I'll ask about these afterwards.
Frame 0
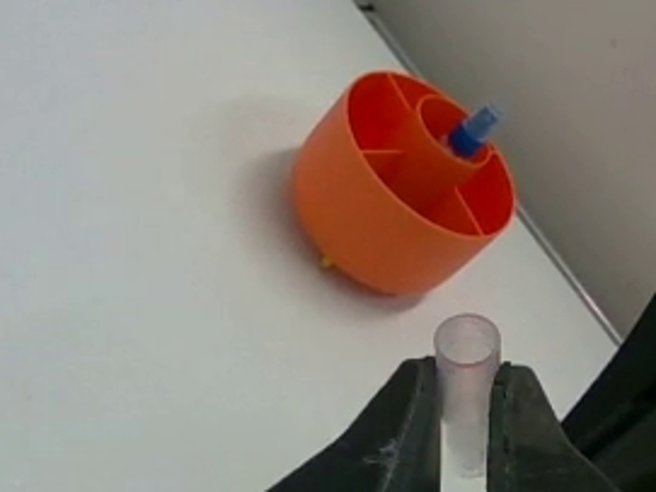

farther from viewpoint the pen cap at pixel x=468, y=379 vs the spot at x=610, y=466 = spot at x=610, y=466
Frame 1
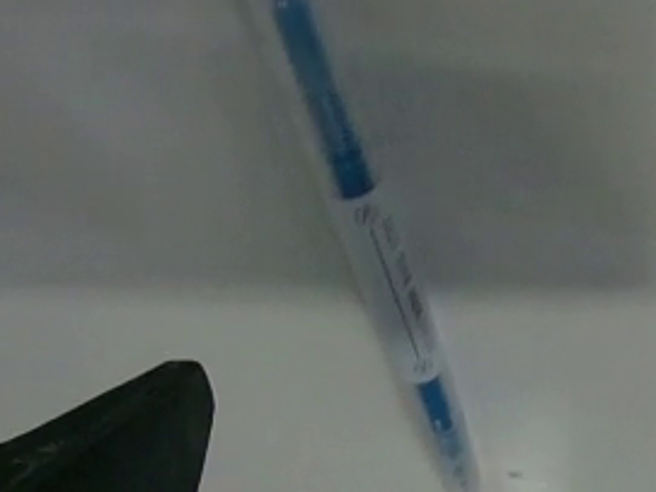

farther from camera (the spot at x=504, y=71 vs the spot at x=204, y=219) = spot at x=204, y=219
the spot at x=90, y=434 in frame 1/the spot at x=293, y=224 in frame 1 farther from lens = spot at x=293, y=224 in frame 1
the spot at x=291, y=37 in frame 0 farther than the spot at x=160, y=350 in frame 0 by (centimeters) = 26.4
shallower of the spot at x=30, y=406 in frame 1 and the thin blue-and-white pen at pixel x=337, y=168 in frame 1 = thin blue-and-white pen at pixel x=337, y=168 in frame 1
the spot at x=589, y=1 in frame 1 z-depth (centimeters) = 12.1
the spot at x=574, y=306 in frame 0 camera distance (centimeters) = 82.8
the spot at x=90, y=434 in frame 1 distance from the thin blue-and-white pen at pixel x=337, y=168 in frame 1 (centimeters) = 5.5
